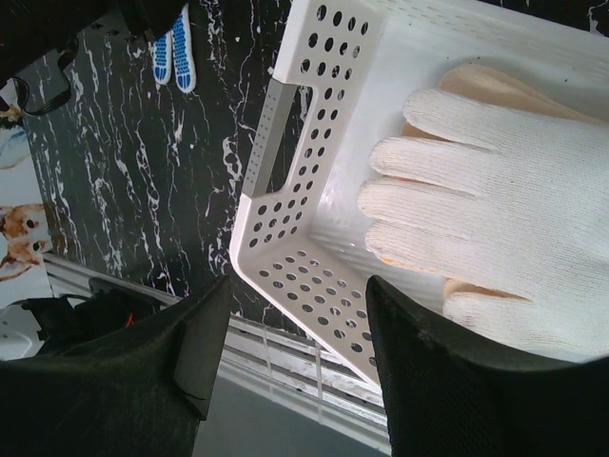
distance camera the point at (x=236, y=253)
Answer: Around 27.9 centimeters.
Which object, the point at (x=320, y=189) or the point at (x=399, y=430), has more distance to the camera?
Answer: The point at (x=320, y=189).
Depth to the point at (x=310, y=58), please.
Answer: Around 22.3 centimeters.
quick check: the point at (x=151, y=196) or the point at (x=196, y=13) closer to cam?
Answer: The point at (x=196, y=13).
